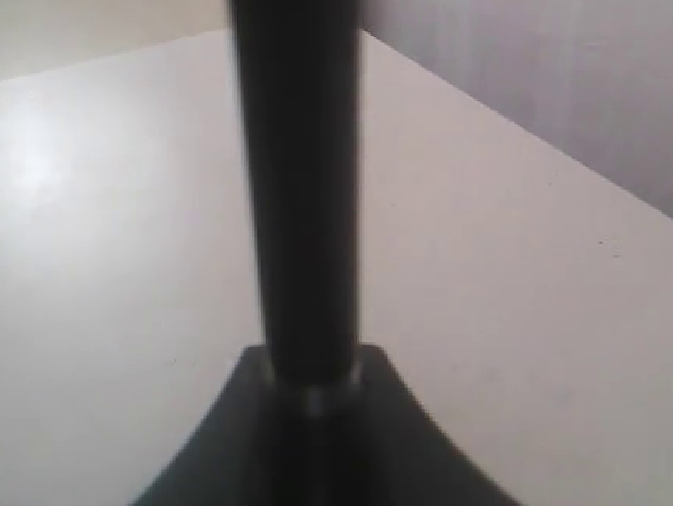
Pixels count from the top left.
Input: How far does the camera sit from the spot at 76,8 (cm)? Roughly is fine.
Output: 123 centimeters
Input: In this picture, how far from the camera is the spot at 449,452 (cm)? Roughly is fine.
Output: 9 centimeters
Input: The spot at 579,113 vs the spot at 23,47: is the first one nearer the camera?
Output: yes
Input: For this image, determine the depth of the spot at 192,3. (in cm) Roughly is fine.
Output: 122 centimeters
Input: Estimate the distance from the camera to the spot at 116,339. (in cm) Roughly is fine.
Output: 60 centimeters
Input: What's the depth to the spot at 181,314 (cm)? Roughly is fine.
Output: 62 centimeters
